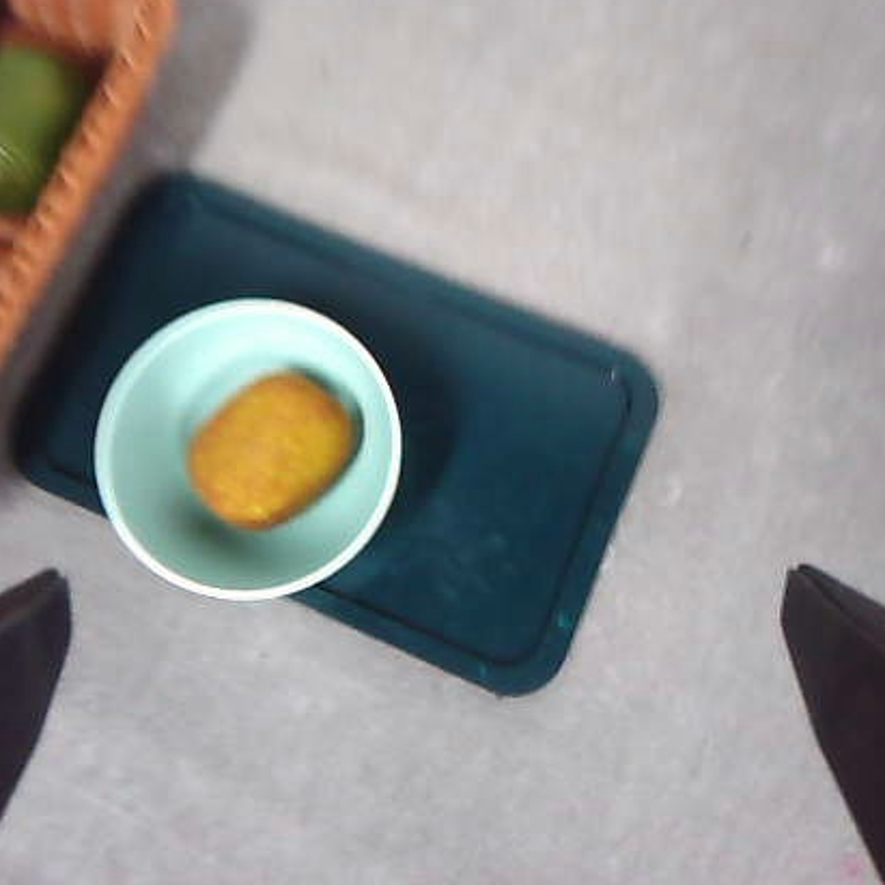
To protect a centred gripper from the yellowish fruit, on which side should a bumper pad go, left or right? Left
When carrying the bowl located at 147,500 past obstacles, does the arm need more clearance than with the yellowish fruit? Yes
If the arm's fingers were set just wide enough for the yellowish fruit, would they be too wide for the bowl located at 147,500? No
If the image centre were the origin and the x-axis pointed left, would the bowl located at 147,500's x value be positive or negative? Positive
